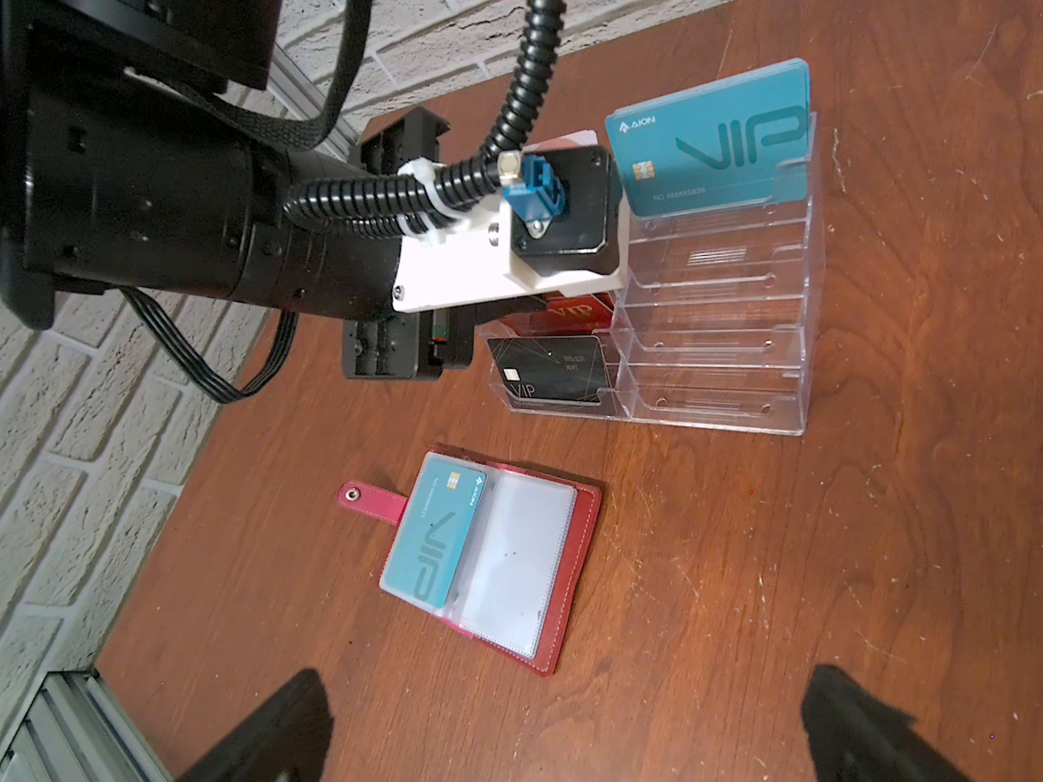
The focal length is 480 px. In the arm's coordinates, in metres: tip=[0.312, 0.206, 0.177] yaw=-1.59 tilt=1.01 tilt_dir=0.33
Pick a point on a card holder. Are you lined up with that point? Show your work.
Card holder: at (559, 588)
Going straight down, the gripper lands at: (731, 678)
Error right in the picture ≈ -0.090 m
Error up in the picture ≈ 0.045 m
Picture right, in the arm's axes = (cos(yaw), sin(yaw)) = (cos(-1.59), sin(-1.59)) = (-0.019, -1.000)
Picture up, in the arm's axes = (-sin(yaw), cos(yaw)) = (1.000, -0.019)
Move = error right × picture right + error up × picture up = -0.090 × (-0.019, -1.000) + 0.045 × (1.000, -0.019) = (0.047, 0.089) m
Target = tip + move = (0.312, 0.206) + (0.047, 0.089) = (0.359, 0.295) m
Length of the move = √(0.047² + 0.089²) = 0.101 m
Lined up (within 0.02 m)? 0.101 ≥ 0.02, so no
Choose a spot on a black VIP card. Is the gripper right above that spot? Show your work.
Black VIP card: at (552, 367)
Going straight down, the gripper lands at: (731, 678)
Error right in the picture ≈ -0.080 m
Error up in the picture ≈ 0.169 m
Picture right, in the arm's axes = (cos(yaw), sin(yaw)) = (cos(-1.59), sin(-1.59)) = (-0.019, -1.000)
Picture up, in the arm's axes = (-sin(yaw), cos(yaw)) = (1.000, -0.019)
Move = error right × picture right + error up × picture up = -0.080 × (-0.019, -1.000) + 0.169 × (1.000, -0.019) = (0.171, 0.077) m
Target = tip + move = (0.312, 0.206) + (0.171, 0.077) = (0.483, 0.283) m
Length of the move = √(0.171² + 0.077²) = 0.188 m
Lined up (within 0.02 m)? 0.188 ≥ 0.02, so no
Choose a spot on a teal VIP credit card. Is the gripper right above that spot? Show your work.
Teal VIP credit card: at (434, 539)
Going straight down, the gripper lands at: (731, 678)
Error right in the picture ≈ -0.182 m
Error up in the picture ≈ 0.081 m
Picture right, in the arm's axes = (cos(yaw), sin(yaw)) = (cos(-1.59), sin(-1.59)) = (-0.019, -1.000)
Picture up, in the arm's axes = (-sin(yaw), cos(yaw)) = (1.000, -0.019)
Move = error right × picture right + error up × picture up = -0.182 × (-0.019, -1.000) + 0.081 × (1.000, -0.019) = (0.084, 0.180) m
Target = tip + move = (0.312, 0.206) + (0.084, 0.180) = (0.396, 0.386) m
Length of the move = √(0.084² + 0.180²) = 0.199 m
Lined up (within 0.02 m)? 0.199 ≥ 0.02, so no
